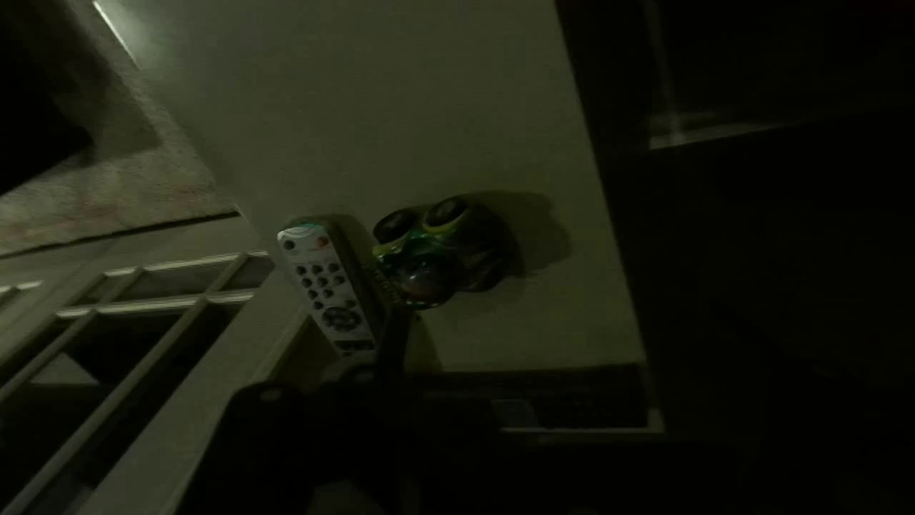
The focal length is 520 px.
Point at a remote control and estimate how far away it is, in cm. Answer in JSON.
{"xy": [322, 265], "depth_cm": 37.1}
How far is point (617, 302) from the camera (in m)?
0.341
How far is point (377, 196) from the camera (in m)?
0.339
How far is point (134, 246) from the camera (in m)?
1.689
